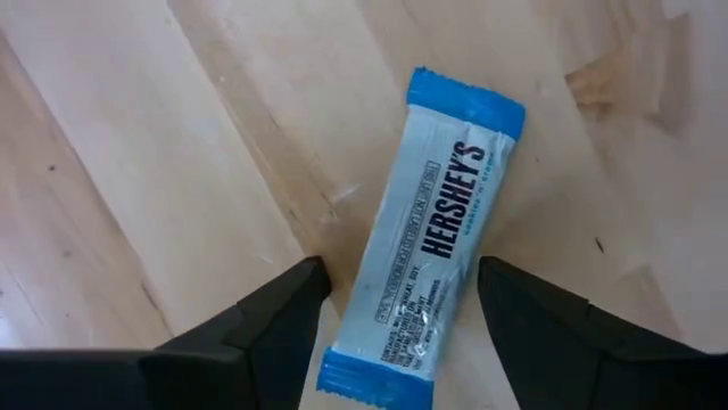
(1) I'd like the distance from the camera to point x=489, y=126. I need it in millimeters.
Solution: Around 99 mm.
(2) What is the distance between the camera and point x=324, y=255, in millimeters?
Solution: Around 106 mm.
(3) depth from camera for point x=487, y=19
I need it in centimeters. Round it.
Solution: Around 10 cm.
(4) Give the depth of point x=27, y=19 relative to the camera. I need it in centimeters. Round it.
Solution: Around 10 cm.
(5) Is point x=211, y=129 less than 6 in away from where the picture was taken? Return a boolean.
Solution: True
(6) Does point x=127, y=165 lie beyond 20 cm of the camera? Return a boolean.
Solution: False
